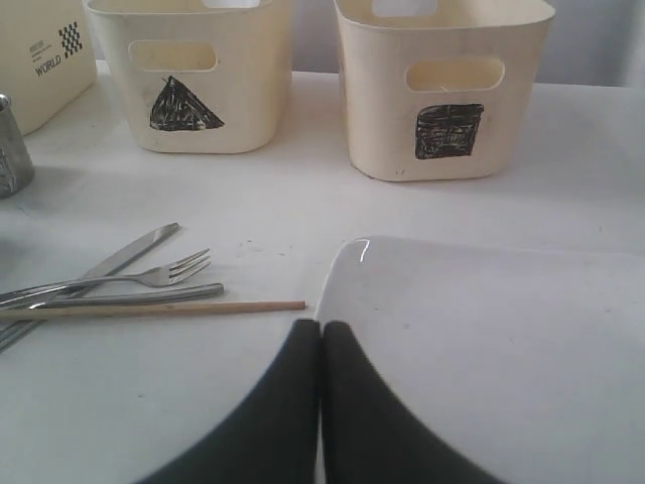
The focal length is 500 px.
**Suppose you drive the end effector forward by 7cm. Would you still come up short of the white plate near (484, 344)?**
Yep

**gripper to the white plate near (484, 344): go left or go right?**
Right

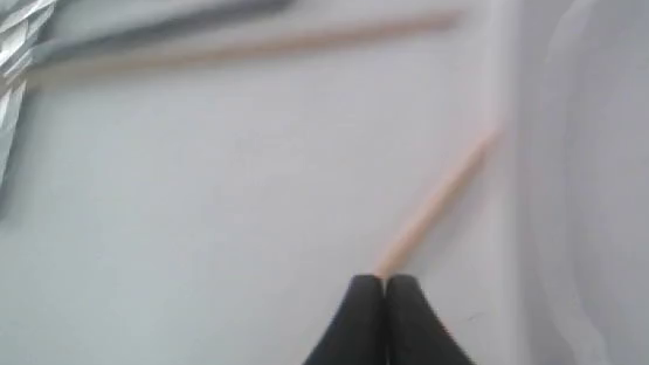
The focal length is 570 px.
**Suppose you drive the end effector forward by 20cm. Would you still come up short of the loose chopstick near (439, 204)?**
Nope

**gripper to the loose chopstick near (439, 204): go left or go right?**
Right

